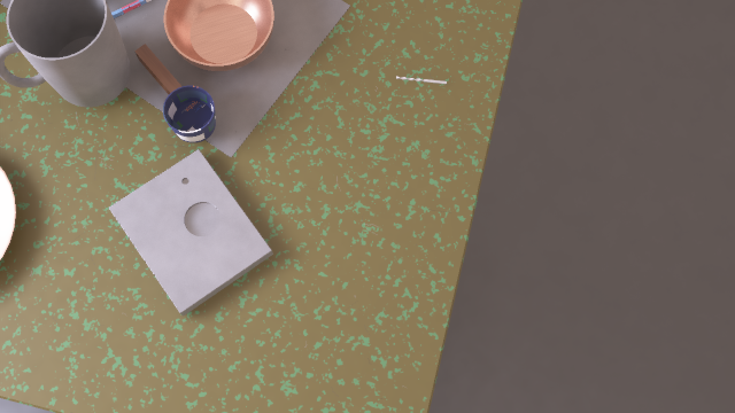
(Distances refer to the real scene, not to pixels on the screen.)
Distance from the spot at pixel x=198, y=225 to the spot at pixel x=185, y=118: 11.8cm
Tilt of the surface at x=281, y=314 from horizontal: 0°
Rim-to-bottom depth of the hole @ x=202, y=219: 0.4cm
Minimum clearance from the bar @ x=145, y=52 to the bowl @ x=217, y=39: 1.9cm
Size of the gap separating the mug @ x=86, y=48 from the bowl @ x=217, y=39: 4.4cm
